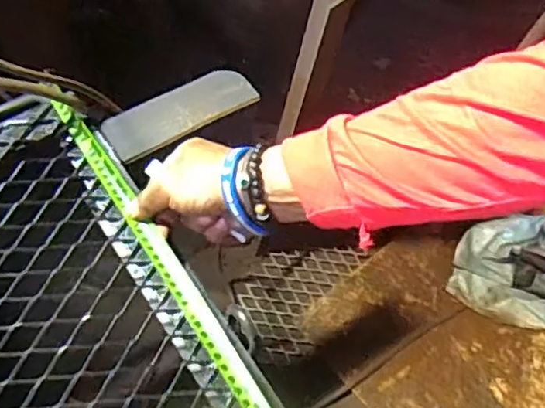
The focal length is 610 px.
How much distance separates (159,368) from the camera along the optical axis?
0.481 meters

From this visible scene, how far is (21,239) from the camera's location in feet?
1.718

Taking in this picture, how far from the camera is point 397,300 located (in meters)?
1.109

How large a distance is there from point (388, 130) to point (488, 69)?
2.71 inches

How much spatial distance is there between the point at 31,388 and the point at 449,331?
817mm

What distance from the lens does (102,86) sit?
42.29 inches

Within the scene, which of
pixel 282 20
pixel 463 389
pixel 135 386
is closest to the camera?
pixel 135 386

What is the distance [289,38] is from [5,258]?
2.709ft

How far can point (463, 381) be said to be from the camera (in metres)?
1.060

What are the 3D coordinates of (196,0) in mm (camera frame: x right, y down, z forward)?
(-154, -412, 1225)

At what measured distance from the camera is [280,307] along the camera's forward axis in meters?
1.100

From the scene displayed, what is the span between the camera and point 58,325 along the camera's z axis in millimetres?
491

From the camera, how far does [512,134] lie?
0.354m

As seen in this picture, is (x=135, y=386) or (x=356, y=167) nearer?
(x=356, y=167)

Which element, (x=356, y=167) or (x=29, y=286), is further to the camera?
(x=29, y=286)

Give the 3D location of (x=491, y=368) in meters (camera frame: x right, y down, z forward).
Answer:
(0.378, 0.285, 1.077)

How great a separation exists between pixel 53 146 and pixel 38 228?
87 mm

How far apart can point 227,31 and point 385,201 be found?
0.930 m

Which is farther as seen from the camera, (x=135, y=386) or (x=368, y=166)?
(x=135, y=386)

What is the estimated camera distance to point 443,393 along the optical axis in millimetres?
1041

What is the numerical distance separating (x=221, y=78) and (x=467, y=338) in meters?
0.719

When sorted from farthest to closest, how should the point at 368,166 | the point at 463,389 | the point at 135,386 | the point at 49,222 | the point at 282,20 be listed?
the point at 282,20, the point at 463,389, the point at 49,222, the point at 135,386, the point at 368,166

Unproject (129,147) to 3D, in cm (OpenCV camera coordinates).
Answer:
(-13.9, -5.4, 58.5)
